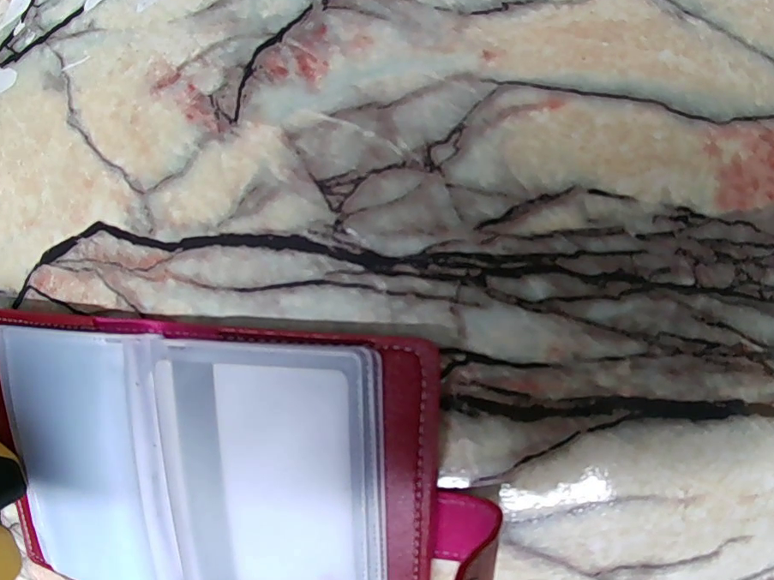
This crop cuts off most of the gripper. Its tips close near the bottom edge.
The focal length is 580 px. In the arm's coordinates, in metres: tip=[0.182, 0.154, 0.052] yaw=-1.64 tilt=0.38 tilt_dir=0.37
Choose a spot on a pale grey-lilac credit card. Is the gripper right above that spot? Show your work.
Pale grey-lilac credit card: pixel (280, 477)
Where the gripper would land: (441, 459)
Offset right in the image ≈ -0.042 m
Offset up in the image ≈ -0.008 m
Image right, in the arm's axes = (cos(yaw), sin(yaw)) = (cos(-1.64), sin(-1.64)) = (-0.069, -0.998)
Image up, in the arm's axes = (-sin(yaw), cos(yaw)) = (0.998, -0.069)
Move = offset right × image right + offset up × image up = -0.042 × (-0.069, -0.998) + (-0.008) × (0.998, -0.069) = (-0.005, 0.042) m
New position = tip + move = (0.182, 0.154) + (-0.005, 0.042) = (0.177, 0.196) m
Distance to move = √((-0.005)² + 0.042²) = 0.042 m
Lined up (within 0.02 m)? 0.042 ≥ 0.02, so no
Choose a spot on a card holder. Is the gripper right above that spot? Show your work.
Card holder: pixel (405, 443)
Where the gripper would land: (441, 459)
Offset right in the image ≈ -0.009 m
Offset up in the image ≈ 0.004 m
Image right, in the arm's axes = (cos(yaw), sin(yaw)) = (cos(-1.64), sin(-1.64)) = (-0.069, -0.998)
Image up, in the arm's axes = (-sin(yaw), cos(yaw)) = (0.998, -0.069)
Move = offset right × image right + offset up × image up = -0.009 × (-0.069, -0.998) + 0.004 × (0.998, -0.069) = (0.005, 0.009) m
New position = tip + move = (0.182, 0.154) + (0.005, 0.009) = (0.187, 0.163) m
Distance to move = √(0.005² + 0.009²) = 0.010 m
Lined up (within 0.02 m)? 0.010 < 0.02, so yes
